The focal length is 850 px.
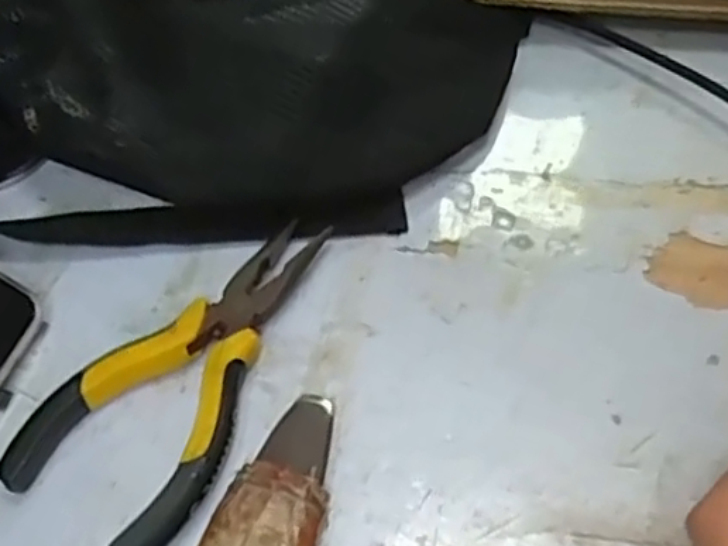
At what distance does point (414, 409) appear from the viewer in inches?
12.87

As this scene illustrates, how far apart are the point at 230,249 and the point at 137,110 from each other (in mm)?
73

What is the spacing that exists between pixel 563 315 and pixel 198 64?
18.8 centimetres

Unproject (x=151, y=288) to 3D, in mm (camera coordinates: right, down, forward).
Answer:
(-92, 7, 364)

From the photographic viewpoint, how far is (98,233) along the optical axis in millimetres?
380

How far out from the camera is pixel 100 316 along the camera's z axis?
35.6 centimetres

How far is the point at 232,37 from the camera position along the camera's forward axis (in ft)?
1.219

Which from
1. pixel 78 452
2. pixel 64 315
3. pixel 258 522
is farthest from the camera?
pixel 64 315

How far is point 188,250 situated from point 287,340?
0.065 metres

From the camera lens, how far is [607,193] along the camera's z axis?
0.394m

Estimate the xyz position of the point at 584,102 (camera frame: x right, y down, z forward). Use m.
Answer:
(0.112, -0.086, 0.429)

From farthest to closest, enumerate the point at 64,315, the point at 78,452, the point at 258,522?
the point at 64,315 > the point at 78,452 > the point at 258,522

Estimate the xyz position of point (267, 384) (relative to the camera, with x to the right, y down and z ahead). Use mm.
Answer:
(-38, 44, 335)

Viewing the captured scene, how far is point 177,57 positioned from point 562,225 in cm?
18.6

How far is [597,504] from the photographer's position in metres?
0.305

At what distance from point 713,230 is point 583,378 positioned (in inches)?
3.95

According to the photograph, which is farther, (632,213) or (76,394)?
(632,213)

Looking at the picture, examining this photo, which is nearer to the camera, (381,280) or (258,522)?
(258,522)

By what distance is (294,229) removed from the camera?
1.225 feet

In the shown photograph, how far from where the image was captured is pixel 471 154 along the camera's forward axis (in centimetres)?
40.5

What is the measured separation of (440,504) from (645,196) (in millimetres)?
178

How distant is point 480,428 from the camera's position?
323 mm
